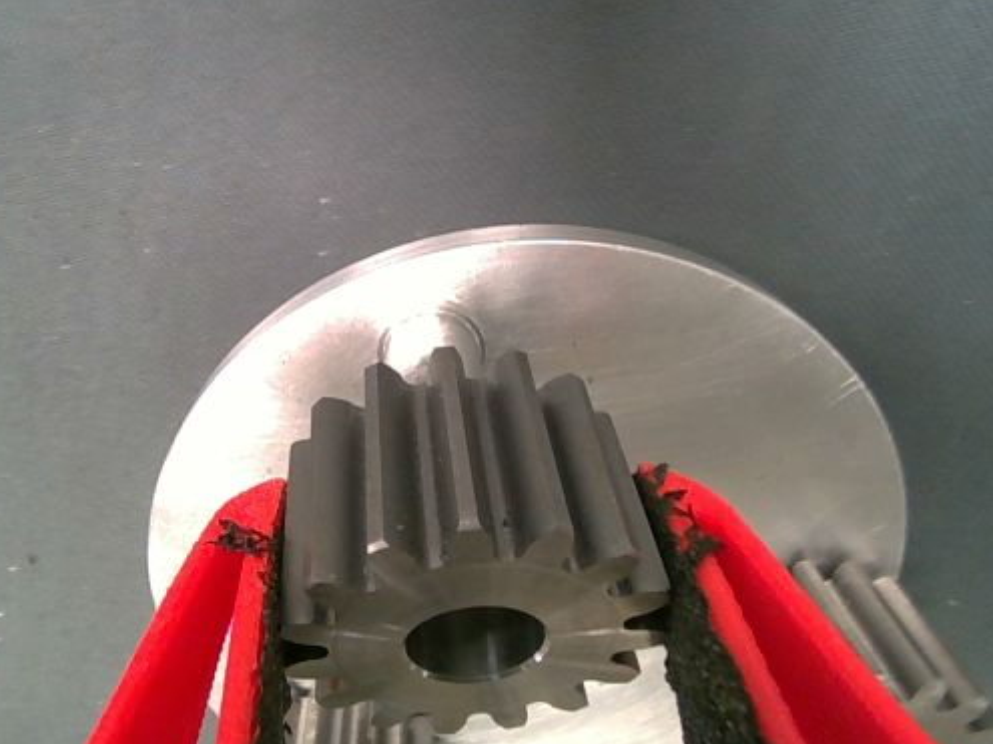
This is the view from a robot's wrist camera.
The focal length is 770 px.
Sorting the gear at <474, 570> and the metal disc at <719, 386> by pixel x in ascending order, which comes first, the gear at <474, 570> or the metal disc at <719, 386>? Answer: the gear
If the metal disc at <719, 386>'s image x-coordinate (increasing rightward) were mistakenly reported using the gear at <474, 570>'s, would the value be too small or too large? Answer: too small
